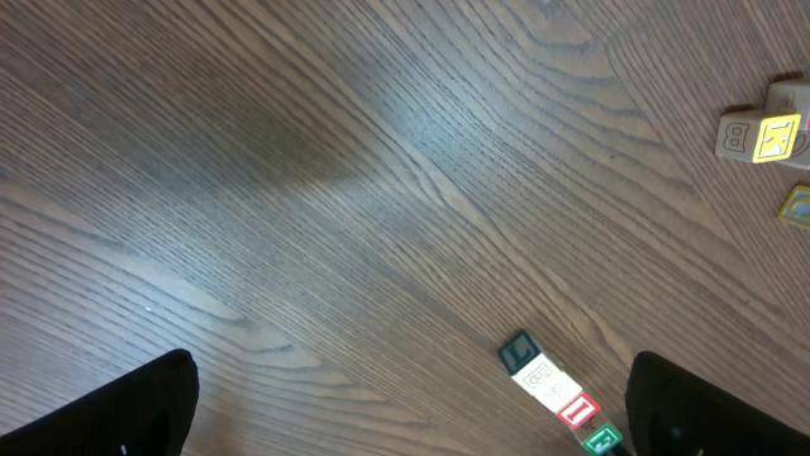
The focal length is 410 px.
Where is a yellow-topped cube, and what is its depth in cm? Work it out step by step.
Pixel: (757, 132)
Edges: (755, 162), (759, 111)
Size in the image = sqrt((759 - 755)**2 + (162 - 111)**2) = 51 px
True size ~ 3.4 cm
Depth = focal length * true size / size in the image = 410 * 3.4 / 51 = 27.3 cm
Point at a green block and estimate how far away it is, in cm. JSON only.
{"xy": [605, 432], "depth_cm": 37.0}
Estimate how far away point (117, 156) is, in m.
0.229
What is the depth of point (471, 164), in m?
0.270
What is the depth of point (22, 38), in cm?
20.2
